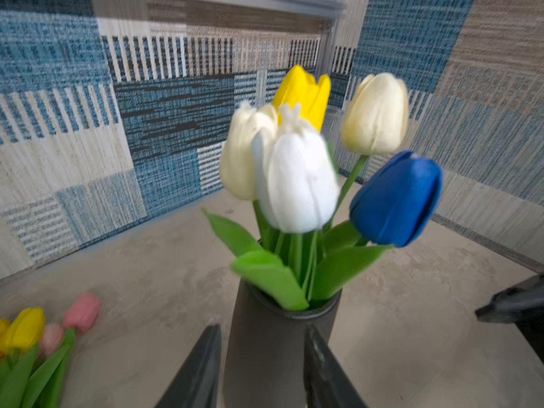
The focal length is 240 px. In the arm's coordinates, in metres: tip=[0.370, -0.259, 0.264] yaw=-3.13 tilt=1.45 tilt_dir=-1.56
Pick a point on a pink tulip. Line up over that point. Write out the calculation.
Pink tulip: pixel (80, 316)
Going straight down, the gripper lands: below the image
Gap right in the image: about -0.225 m
Gap up in the image: about 0.136 m
Image right, in the arm's axes = (cos(yaw), sin(yaw)) = (cos(-3.13), sin(-3.13)) = (-1.000, -0.012)
Image up, in the arm's axes = (-sin(yaw), cos(yaw)) = (0.012, -1.000)
Move = gap right * image right + gap up * image up = -0.225 * (-1.000, -0.012) + 0.136 * (0.012, -1.000) = (0.227, -0.133) m
New position = tip + move = (0.370, -0.259) + (0.227, -0.133) = (0.597, -0.392) m
Length of the move = sqrt(0.227^2 + (-0.133)^2) = 0.263 m
Lined up before moving (within 0.02 m)? 0.263 >= 0.02, so no
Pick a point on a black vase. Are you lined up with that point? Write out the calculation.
Black vase: pixel (264, 393)
Going straight down, the gripper lands: below the image
Gap right in the image: about 0.011 m
Gap up in the image: about 0.027 m
Image right, in the arm's axes = (cos(yaw), sin(yaw)) = (cos(-3.13), sin(-3.13)) = (-1.000, -0.012)
Image up, in the arm's axes = (-sin(yaw), cos(yaw)) = (0.012, -1.000)
Move = gap right * image right + gap up * image up = 0.011 * (-1.000, -0.012) + 0.027 * (0.012, -1.000) = (-0.011, -0.027) m
New position = tip + move = (0.370, -0.259) + (-0.011, -0.027) = (0.359, -0.286) m
Length of the move = sqrt((-0.011)^2 + (-0.027)^2) = 0.029 m
Lined up (within 0.02 m)? 0.029 >= 0.02, so no
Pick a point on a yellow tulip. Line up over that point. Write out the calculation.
Yellow tulip: pixel (21, 336)
Going straight down, the gripper lands: below the image
Gap right in the image: about -0.253 m
Gap up in the image: about 0.093 m
Image right, in the arm's axes = (cos(yaw), sin(yaw)) = (cos(-3.13), sin(-3.13)) = (-1.000, -0.012)
Image up, in the arm's axes = (-sin(yaw), cos(yaw)) = (0.012, -1.000)
Move = gap right * image right + gap up * image up = -0.253 * (-1.000, -0.012) + 0.093 * (0.012, -1.000) = (0.254, -0.090) m
New position = tip + move = (0.370, -0.259) + (0.254, -0.090) = (0.624, -0.349) m
Length of the move = sqrt(0.254^2 + (-0.090)^2) = 0.269 m
Lined up before moving (within 0.02 m)? 0.269 >= 0.02, so no
